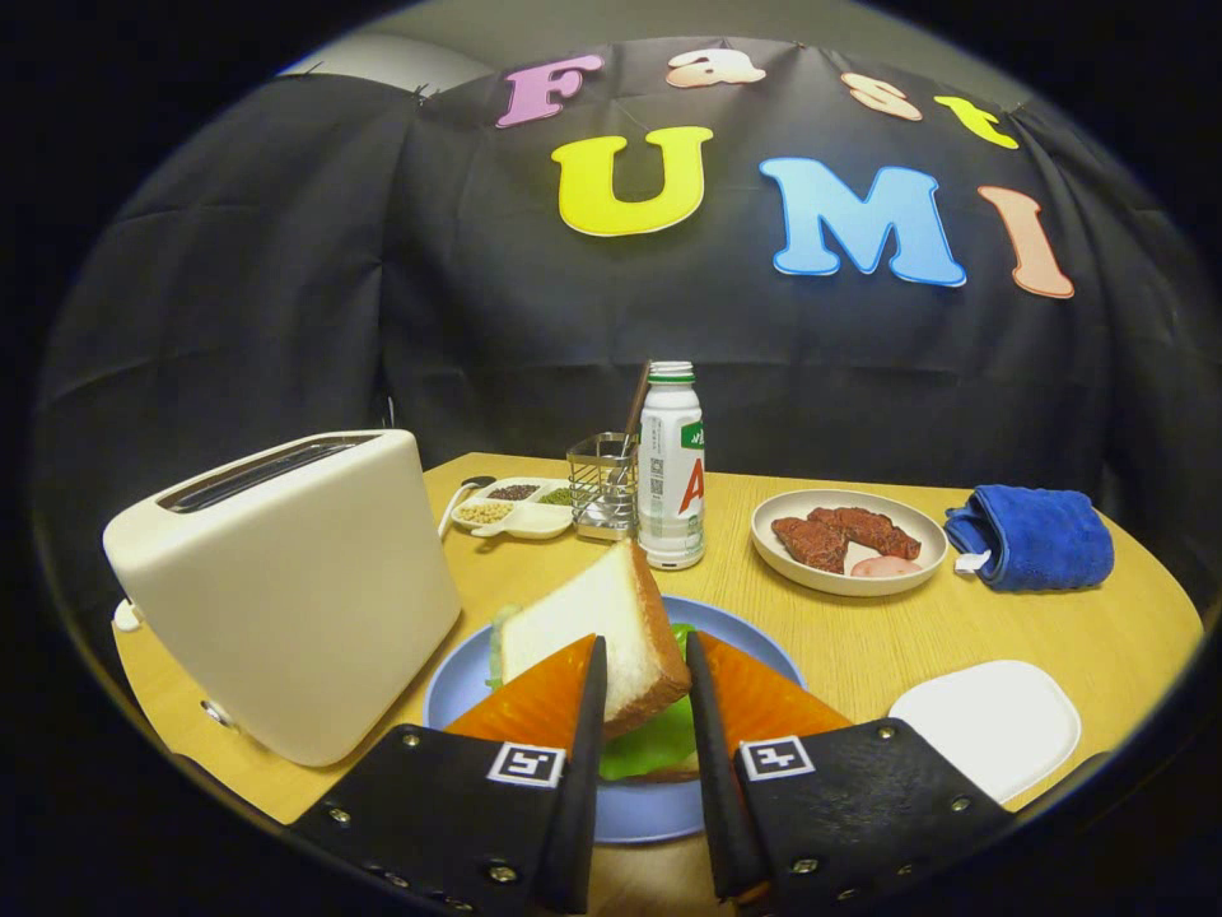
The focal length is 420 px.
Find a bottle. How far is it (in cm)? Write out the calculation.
Pixel: (671, 465)
Opposite edges: (637, 466), (703, 466)
Size in the image = 703 - 637 = 66 px
Real size ≈ 5.6 cm
Depth = focal length * real size / size in the image = 420 * 5.6 / 66 = 35.6 cm
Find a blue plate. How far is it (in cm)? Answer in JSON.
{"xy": [461, 693], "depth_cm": 20.2}
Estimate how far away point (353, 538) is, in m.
0.177
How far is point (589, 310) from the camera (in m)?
0.663
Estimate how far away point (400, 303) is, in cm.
75.4
